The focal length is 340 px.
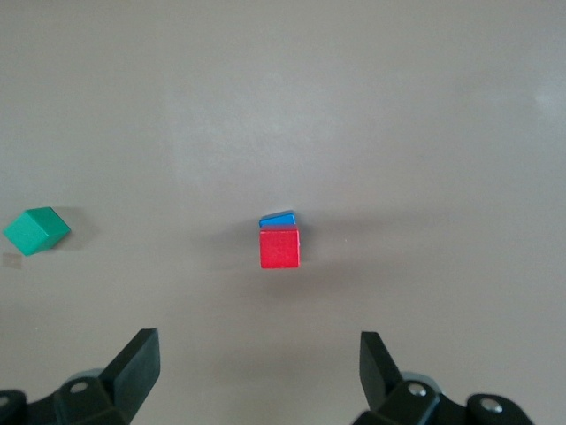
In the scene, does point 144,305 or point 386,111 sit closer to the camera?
point 386,111

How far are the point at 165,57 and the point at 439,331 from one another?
596 mm

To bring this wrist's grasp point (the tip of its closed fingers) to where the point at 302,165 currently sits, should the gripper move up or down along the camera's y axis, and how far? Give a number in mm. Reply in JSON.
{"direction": "up", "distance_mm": 133}

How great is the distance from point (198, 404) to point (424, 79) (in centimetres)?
62.4

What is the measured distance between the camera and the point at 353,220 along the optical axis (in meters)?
0.525

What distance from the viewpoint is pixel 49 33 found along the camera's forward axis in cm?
49.2

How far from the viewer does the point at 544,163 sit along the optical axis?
1.677 feet

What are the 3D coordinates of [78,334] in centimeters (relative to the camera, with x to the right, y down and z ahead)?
(-33.8, 19.6, 55.2)

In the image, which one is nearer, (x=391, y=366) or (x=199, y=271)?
(x=391, y=366)

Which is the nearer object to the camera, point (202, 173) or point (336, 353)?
point (202, 173)

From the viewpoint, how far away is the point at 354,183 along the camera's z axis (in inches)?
20.36

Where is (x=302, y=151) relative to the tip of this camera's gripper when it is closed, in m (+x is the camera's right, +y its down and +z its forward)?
(0.036, -0.152, 0.348)

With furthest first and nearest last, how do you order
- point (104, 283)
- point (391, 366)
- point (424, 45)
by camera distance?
point (104, 283)
point (424, 45)
point (391, 366)

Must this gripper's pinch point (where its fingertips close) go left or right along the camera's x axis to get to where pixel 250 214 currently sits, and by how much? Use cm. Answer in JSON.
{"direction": "left", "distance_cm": 4.2}

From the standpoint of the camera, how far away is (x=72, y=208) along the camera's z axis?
20.68 inches

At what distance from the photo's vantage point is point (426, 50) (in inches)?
19.34

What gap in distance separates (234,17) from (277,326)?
0.469 metres

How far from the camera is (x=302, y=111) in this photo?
0.504 metres

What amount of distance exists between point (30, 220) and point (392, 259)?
1.745ft

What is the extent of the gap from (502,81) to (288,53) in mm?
316

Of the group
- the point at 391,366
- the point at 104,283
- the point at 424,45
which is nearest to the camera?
the point at 391,366

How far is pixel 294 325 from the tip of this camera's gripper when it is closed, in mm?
402

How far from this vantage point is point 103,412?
3.87 inches

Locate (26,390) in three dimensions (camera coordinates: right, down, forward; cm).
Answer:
(-43.2, 29.3, 56.6)

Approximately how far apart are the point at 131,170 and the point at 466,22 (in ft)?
1.760

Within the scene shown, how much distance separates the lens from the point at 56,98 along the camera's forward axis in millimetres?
504

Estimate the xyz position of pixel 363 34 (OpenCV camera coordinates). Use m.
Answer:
(0.113, -0.259, 0.489)
